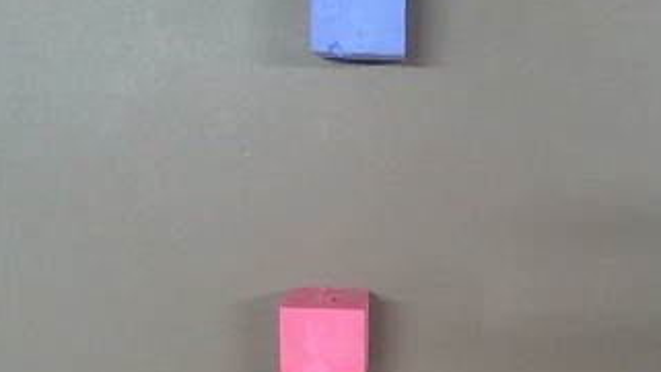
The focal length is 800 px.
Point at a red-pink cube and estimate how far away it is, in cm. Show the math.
Location: (324, 340)
Edges: (279, 339), (369, 339)
Span in the image = 369 - 279 = 90 px
True span: about 6.4 cm
Depth = focal length * true span / span in the image = 800 * 6.4 / 90 = 56.9 cm
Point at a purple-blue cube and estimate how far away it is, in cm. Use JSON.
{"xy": [357, 7], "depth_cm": 51.4}
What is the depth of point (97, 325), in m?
0.617
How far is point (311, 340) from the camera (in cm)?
56.4
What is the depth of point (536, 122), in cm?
59.0
